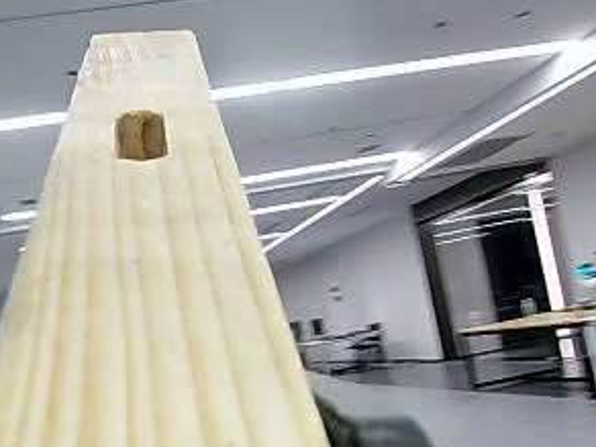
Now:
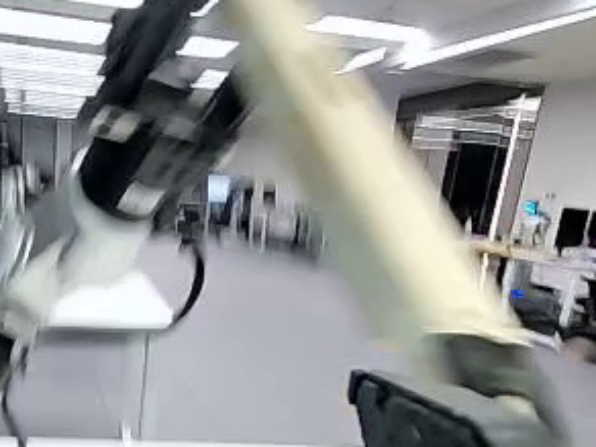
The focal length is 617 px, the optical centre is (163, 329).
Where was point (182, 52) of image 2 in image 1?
hidden
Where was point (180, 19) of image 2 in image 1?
moved
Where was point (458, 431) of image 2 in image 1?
on the gripper
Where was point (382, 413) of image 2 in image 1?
on the gripper
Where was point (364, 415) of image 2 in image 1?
on the gripper
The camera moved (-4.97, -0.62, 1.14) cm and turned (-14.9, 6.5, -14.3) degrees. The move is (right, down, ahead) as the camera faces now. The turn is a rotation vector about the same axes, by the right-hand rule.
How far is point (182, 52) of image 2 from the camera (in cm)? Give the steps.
Same point in image 1: hidden, so can't triangulate
Estimated depth ≈ 26.0 cm
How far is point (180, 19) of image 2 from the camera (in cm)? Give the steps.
Same point in image 1: it moved, so can't triangulate
Estimated depth ≈ 25.1 cm
